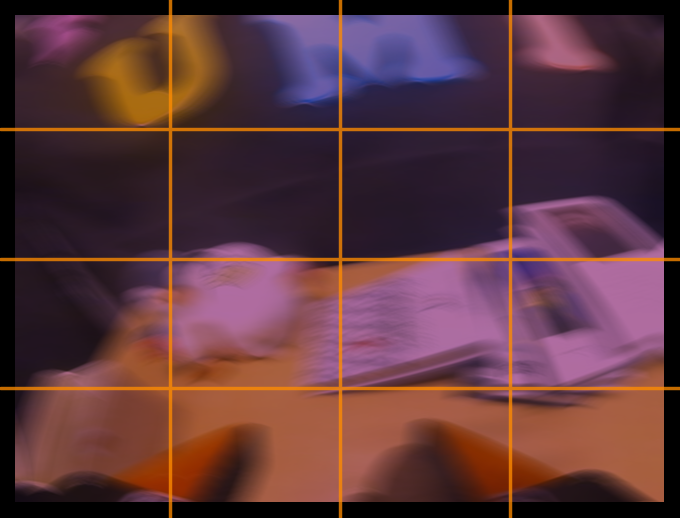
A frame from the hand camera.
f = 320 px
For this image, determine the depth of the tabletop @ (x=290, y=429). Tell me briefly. The depth of the tabletop @ (x=290, y=429) is 36.9 centimetres.
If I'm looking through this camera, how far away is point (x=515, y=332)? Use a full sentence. From the viewpoint of this photo, point (x=515, y=332) is 31.9 centimetres away.
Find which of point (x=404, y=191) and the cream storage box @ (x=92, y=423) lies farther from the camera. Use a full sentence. Between the cream storage box @ (x=92, y=423) and point (x=404, y=191), the one that lies farther from the camera is point (x=404, y=191).
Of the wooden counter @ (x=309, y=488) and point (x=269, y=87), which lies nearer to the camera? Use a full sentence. From the camera's viewpoint, the closer of the wooden counter @ (x=309, y=488) and point (x=269, y=87) is the wooden counter @ (x=309, y=488).
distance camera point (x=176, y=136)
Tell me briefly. Point (x=176, y=136) lies at roughly 60.9 centimetres from the camera.
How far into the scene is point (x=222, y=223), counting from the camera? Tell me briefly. Point (x=222, y=223) appears at a camera distance of 73.2 centimetres.
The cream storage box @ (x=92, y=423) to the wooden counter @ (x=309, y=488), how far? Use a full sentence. The estimated distance from the wooden counter @ (x=309, y=488) to the cream storage box @ (x=92, y=423) is 28.8 centimetres.
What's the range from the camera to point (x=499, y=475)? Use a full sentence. As far as I can tell, point (x=499, y=475) is 7.5 centimetres from the camera.
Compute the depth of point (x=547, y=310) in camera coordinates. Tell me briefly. The scene depth at point (x=547, y=310) is 30.3 centimetres.
